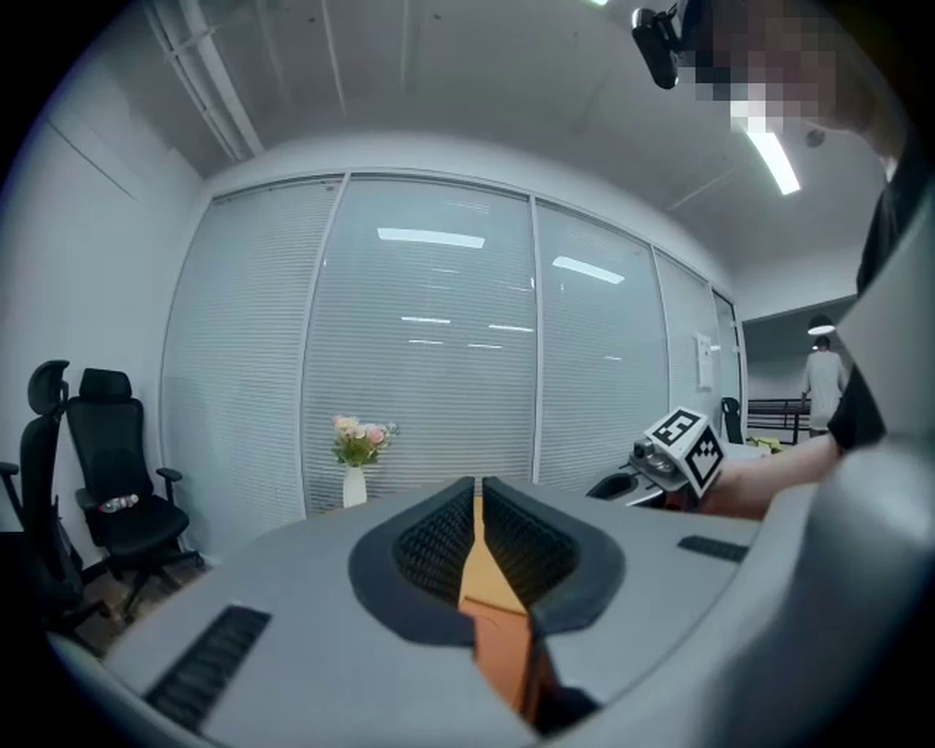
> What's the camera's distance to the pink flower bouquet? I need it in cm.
56.3 cm from the camera.
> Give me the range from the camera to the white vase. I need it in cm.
Depth: 58.9 cm.
